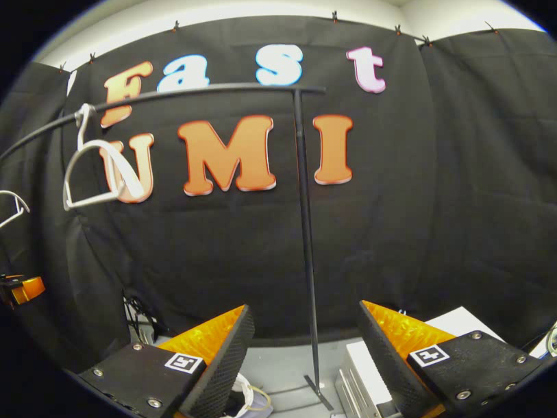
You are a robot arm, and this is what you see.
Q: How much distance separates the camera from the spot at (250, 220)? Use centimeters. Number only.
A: 89.5
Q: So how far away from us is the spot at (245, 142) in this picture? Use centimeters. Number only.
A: 80.9
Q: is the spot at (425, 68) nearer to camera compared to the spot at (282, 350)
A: Yes.
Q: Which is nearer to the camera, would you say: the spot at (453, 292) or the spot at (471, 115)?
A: spot at (471, 115)
